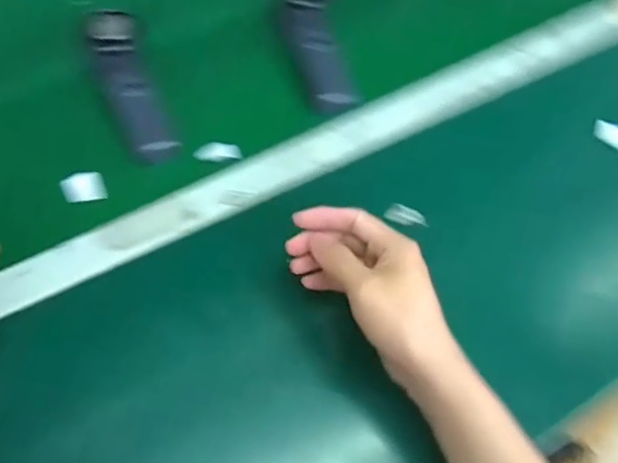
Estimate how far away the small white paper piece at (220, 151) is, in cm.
56.2
